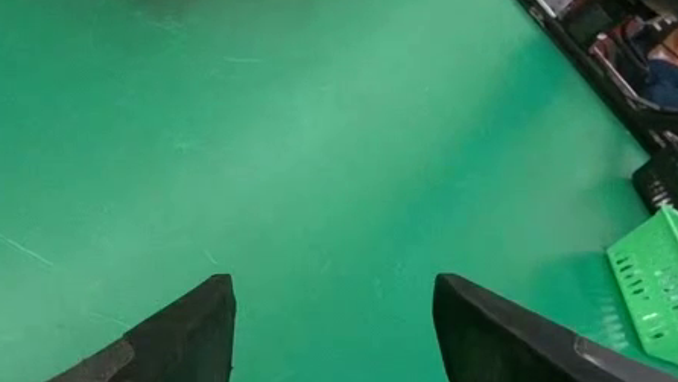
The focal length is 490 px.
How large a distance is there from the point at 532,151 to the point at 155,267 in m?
0.371

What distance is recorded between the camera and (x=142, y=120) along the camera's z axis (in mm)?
198

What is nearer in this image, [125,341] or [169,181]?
[125,341]

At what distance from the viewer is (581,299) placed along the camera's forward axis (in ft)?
1.209

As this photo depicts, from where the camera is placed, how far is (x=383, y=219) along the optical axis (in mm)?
267

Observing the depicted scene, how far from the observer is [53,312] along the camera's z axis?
0.140 m

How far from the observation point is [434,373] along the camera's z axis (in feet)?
0.762

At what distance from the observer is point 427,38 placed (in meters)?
0.432

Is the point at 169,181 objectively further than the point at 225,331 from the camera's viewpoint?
Yes

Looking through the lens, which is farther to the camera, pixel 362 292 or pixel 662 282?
pixel 662 282

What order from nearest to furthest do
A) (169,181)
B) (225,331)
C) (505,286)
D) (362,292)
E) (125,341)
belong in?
(125,341) < (225,331) < (169,181) < (362,292) < (505,286)

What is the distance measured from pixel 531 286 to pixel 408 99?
0.489 ft

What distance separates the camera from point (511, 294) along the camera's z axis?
310 millimetres

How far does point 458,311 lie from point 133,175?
0.137 m

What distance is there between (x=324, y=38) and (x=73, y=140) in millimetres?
192

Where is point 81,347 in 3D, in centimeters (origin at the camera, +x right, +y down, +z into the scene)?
(-7.8, 4.7, 14.0)

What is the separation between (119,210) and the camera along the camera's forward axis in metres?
0.171

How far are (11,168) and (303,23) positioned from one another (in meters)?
0.209

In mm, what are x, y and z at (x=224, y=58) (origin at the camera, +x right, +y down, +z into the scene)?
(-59, -68, 252)

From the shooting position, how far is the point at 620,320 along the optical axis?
39.1 centimetres

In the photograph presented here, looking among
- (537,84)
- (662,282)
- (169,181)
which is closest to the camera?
(169,181)

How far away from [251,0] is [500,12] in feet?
1.345

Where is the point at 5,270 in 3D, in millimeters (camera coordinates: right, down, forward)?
(-100, 24, 137)
